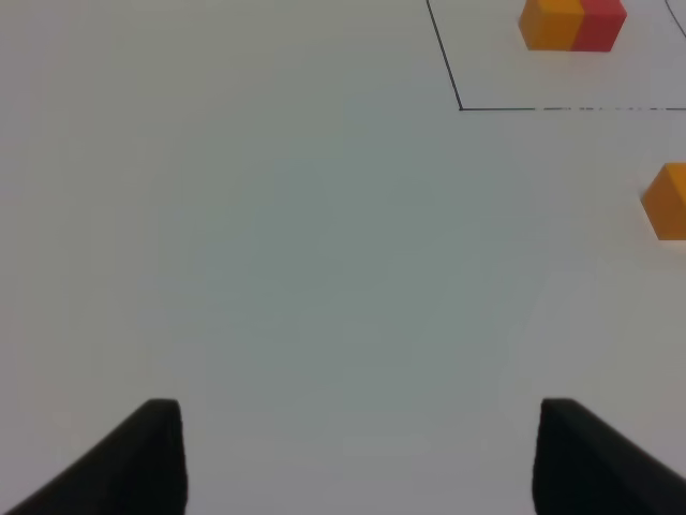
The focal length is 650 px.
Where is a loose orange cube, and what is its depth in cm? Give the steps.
Position in the image: (669, 201)
Endpoints: (663, 166), (663, 239)
Span in the image = 239 - 166 = 73 px
Real span ≈ 4.2 cm
Distance from the camera = focal length * real span / span in the image = 650 * 4.2 / 73 = 37.4 cm
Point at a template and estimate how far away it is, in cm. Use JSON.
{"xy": [509, 81], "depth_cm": 47.0}
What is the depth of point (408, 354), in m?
0.326
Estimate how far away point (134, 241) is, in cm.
35.6
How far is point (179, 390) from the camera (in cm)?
30.4
